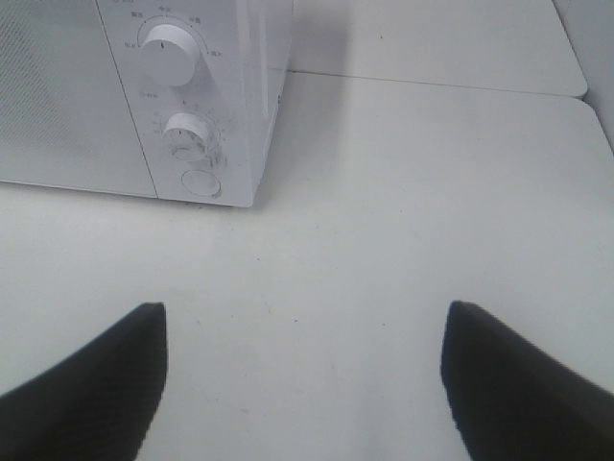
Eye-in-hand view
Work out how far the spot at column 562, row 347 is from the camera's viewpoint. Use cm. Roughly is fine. 40 cm
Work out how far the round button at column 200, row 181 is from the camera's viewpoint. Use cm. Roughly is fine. 44 cm
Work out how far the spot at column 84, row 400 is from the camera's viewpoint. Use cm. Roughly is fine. 8 cm
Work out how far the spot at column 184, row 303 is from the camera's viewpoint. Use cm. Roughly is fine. 41 cm
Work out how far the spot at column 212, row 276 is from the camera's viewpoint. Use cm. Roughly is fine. 43 cm
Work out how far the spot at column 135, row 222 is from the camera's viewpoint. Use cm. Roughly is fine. 46 cm
